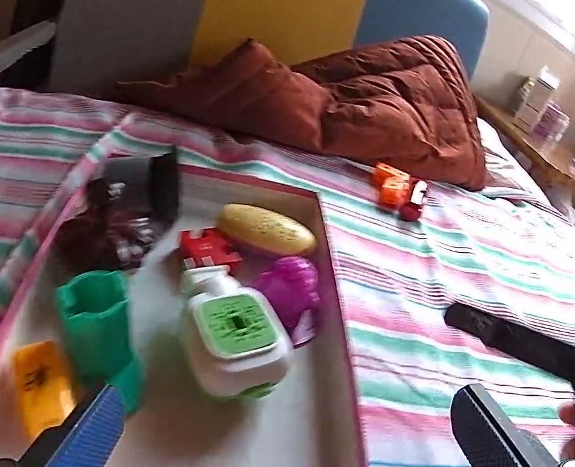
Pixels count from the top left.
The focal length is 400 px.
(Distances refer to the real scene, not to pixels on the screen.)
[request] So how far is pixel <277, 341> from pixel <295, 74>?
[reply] 13.7 inches
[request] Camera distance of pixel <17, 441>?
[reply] 5.6 inches
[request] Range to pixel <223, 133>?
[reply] 17.6 inches
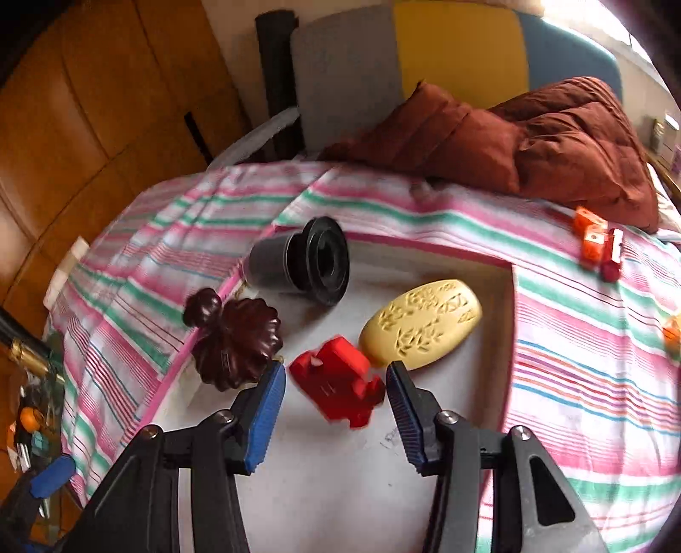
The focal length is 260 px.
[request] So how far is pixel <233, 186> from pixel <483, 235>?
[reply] 14.1 inches
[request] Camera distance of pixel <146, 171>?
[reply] 28.5 inches
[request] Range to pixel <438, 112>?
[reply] 7.6 inches
